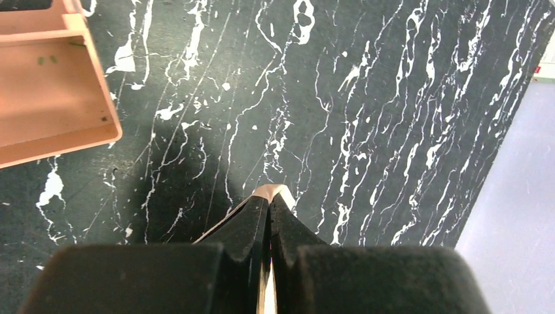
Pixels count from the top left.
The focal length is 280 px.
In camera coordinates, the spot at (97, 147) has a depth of 213mm.
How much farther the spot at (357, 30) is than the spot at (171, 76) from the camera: 75mm.
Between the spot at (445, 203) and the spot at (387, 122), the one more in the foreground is the spot at (387, 122).
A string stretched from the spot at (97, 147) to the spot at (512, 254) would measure 737mm.
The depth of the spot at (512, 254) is 564mm.
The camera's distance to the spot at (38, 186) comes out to 202mm.
